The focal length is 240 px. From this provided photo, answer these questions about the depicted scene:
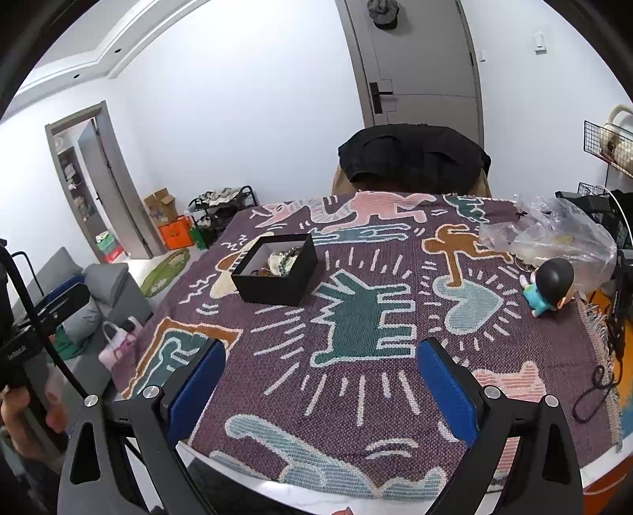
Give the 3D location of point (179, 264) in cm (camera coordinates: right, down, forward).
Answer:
(-141.0, 5.7, 223.3)

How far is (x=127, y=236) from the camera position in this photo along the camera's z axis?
2521 millimetres

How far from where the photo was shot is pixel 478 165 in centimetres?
59.9

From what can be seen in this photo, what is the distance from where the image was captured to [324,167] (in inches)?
72.43

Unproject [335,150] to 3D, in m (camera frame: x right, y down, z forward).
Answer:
(0.142, -0.819, 1.735)

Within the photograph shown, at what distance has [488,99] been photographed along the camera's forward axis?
1.06m

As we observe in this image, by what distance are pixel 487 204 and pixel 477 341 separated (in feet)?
1.31

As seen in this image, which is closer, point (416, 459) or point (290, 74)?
point (416, 459)

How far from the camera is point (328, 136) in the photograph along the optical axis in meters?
1.68

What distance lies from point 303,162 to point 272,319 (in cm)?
171.3

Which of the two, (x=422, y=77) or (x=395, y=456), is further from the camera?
(x=422, y=77)

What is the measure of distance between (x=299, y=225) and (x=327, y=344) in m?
0.36

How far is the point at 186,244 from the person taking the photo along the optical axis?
250.8cm

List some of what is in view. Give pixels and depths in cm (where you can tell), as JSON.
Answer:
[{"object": "doll", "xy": [550, 286]}, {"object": "plastic bag", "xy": [555, 233]}, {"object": "jewelry box", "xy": [276, 283], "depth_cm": 35.2}, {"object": "blanket", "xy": [364, 380], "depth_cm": 24.9}]

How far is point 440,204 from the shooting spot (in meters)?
0.52

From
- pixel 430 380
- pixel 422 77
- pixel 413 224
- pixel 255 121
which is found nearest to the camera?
pixel 430 380

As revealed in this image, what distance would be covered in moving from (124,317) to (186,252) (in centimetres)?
128.9

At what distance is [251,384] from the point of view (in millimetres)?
271
